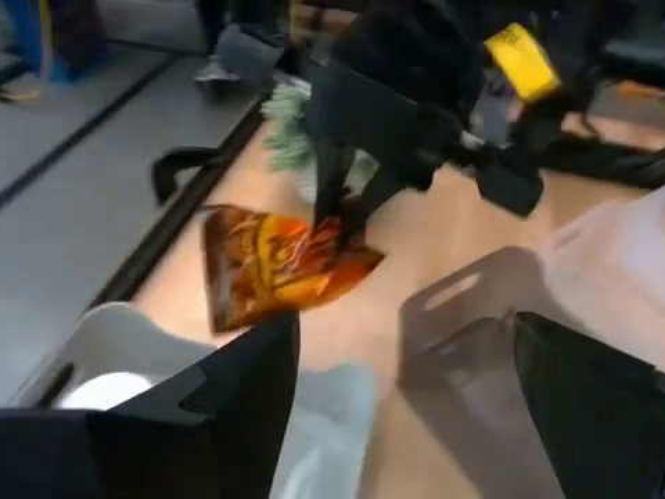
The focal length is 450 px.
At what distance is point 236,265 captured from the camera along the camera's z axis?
0.26 meters

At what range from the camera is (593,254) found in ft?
1.46

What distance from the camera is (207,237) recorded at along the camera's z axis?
0.860 ft

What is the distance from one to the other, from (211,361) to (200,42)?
10.146 ft

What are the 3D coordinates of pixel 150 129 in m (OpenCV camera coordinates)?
(-0.847, -0.559, 2.133)

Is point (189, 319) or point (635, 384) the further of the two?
point (189, 319)

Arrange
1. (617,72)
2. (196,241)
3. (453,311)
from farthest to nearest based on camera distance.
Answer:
(617,72), (196,241), (453,311)

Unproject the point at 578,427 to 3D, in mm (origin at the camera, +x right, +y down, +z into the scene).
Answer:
(44, 32, 77)

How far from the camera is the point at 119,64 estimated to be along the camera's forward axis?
8.470 ft

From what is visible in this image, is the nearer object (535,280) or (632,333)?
(535,280)

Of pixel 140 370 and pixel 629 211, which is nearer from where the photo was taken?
pixel 140 370

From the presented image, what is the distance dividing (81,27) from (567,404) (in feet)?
9.97

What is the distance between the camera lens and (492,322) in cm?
40.3

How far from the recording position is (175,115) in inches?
87.92

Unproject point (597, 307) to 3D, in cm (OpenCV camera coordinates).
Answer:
(25.9, 5.6, 42.2)

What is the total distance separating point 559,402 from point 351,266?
19.9 centimetres

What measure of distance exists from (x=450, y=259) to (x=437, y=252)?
0.052 feet

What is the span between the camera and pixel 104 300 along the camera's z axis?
1.287ft

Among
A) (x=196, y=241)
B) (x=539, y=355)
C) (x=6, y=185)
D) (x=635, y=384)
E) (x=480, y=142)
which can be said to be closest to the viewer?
(x=635, y=384)

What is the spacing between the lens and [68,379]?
29.5 cm

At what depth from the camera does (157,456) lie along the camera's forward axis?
0.157 ft

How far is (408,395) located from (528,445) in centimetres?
9.6

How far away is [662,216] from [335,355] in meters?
0.40
